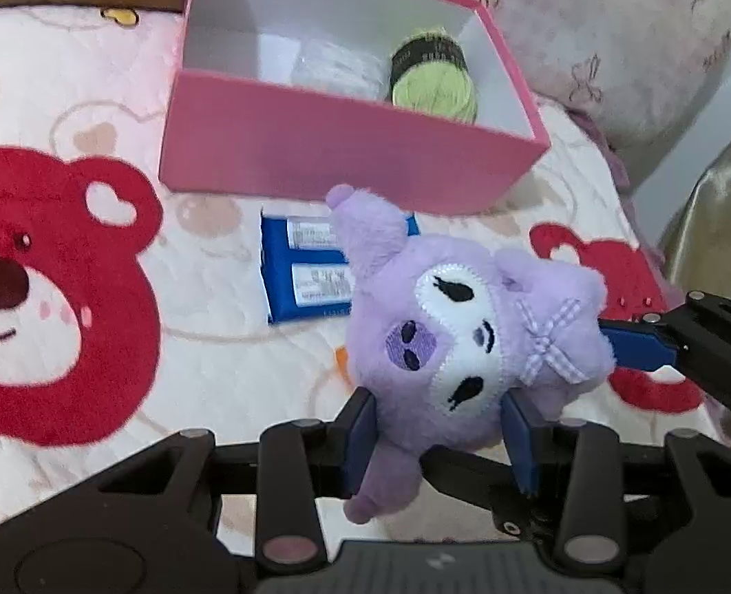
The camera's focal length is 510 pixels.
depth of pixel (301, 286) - 353 mm
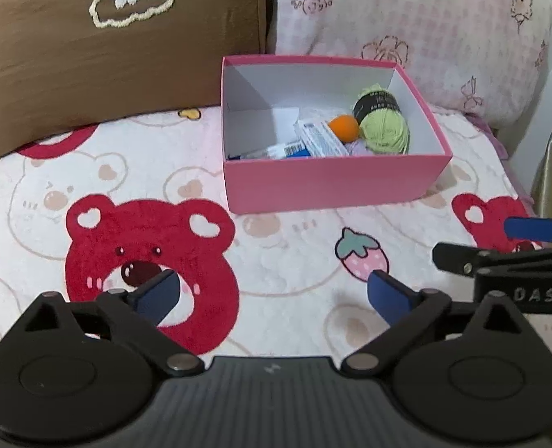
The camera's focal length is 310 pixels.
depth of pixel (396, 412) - 47 mm
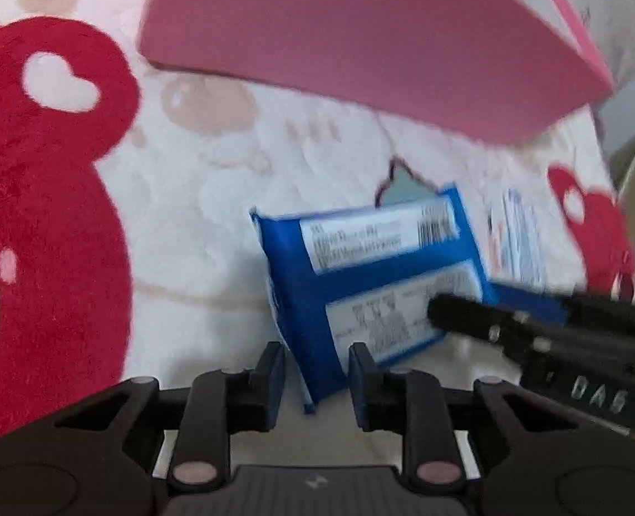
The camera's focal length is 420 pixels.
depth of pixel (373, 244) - 190 mm
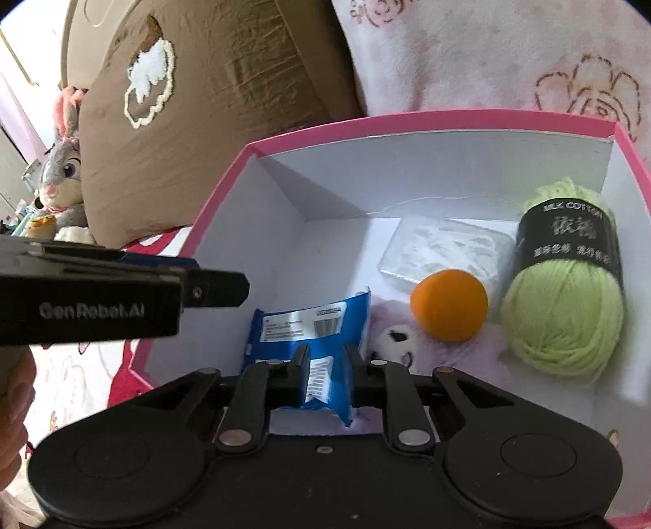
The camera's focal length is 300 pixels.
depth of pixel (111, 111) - 322 mm
